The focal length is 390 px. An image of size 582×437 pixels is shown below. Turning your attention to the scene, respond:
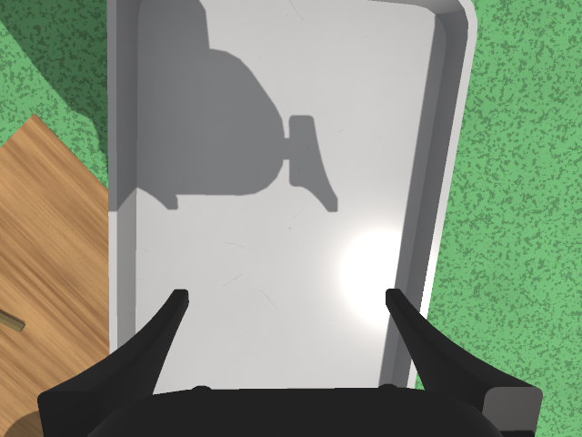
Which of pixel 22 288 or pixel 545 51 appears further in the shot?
pixel 22 288

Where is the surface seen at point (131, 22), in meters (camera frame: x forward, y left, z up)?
(0.183, 0.074, 0.091)

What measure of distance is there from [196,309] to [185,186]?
0.070m

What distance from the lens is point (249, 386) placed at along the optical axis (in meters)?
0.233

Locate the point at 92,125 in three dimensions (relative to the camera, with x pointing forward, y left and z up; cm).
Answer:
(20.4, 10.3, 4.8)

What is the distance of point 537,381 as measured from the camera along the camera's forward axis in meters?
0.236

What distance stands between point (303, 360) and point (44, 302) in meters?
0.151

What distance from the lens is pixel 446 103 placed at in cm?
18.7

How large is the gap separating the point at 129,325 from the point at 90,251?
46 mm

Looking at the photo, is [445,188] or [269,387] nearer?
[445,188]

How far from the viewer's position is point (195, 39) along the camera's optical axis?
0.192 metres

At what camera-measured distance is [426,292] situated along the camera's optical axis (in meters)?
0.194

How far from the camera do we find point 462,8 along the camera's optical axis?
168mm

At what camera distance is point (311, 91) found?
197 mm

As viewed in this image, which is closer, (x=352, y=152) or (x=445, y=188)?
(x=445, y=188)

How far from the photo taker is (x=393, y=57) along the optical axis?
194 millimetres

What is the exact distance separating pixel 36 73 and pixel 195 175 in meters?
0.093
